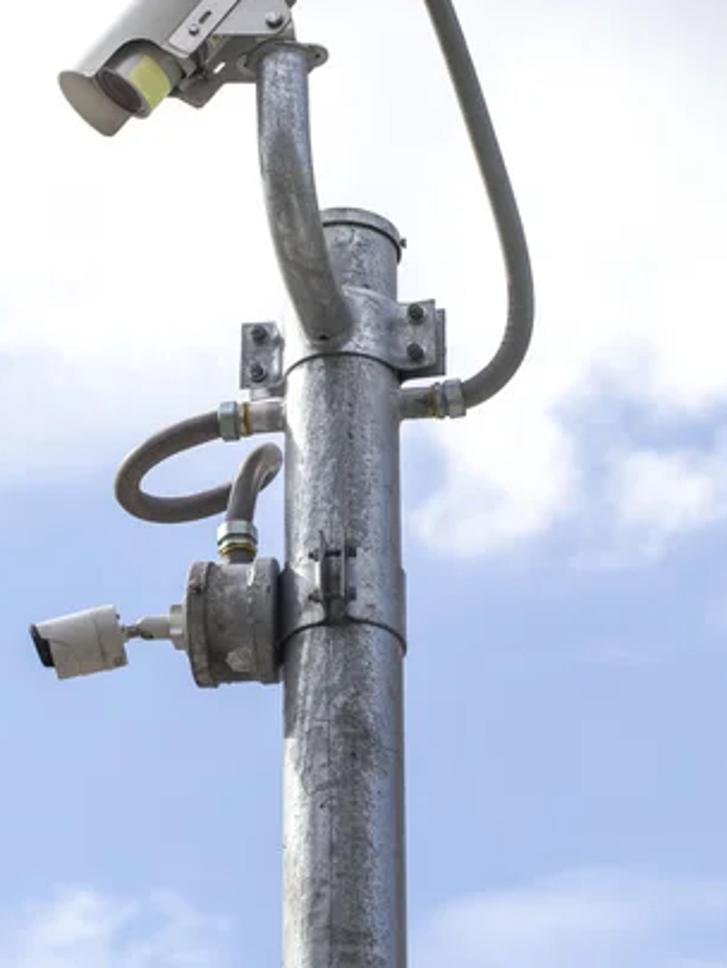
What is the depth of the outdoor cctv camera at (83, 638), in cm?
414.8
